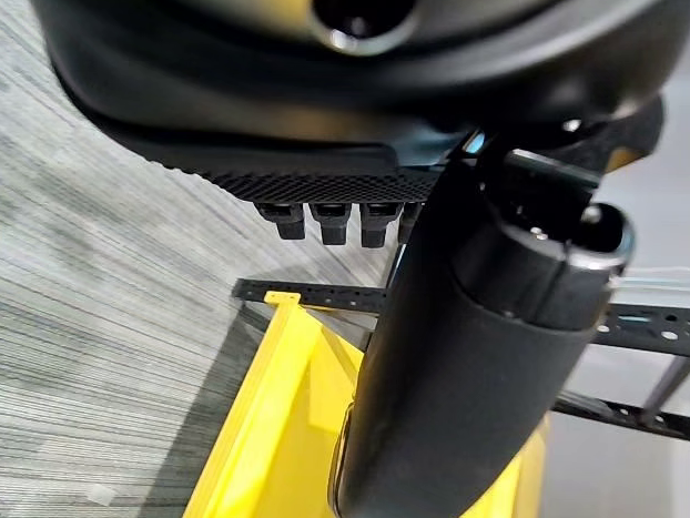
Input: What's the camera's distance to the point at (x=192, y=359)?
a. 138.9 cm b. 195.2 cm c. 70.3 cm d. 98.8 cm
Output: c
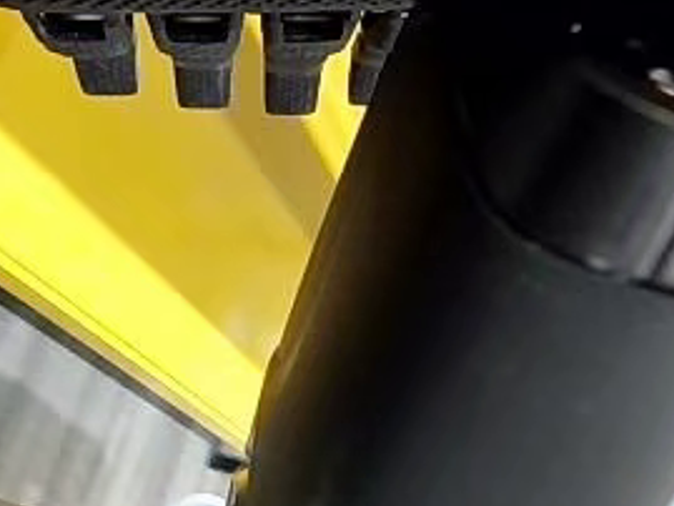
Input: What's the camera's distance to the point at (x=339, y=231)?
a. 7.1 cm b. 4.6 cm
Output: a
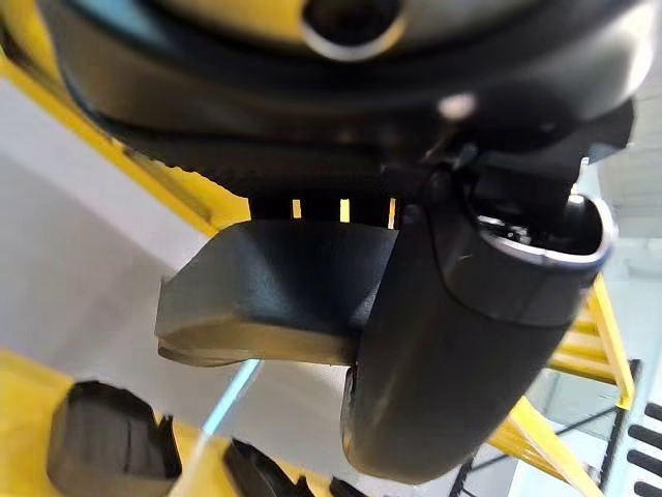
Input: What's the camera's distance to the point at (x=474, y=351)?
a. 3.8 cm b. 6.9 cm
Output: b
